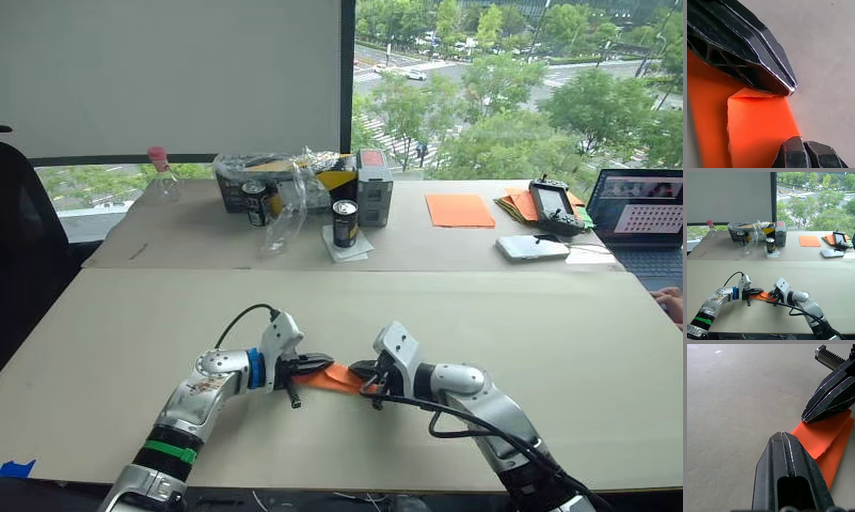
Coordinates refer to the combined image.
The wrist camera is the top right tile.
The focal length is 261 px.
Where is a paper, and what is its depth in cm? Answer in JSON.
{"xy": [754, 151], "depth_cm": 10.5}
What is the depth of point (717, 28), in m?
0.11
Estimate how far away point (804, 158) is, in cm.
8.0
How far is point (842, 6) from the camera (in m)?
0.16
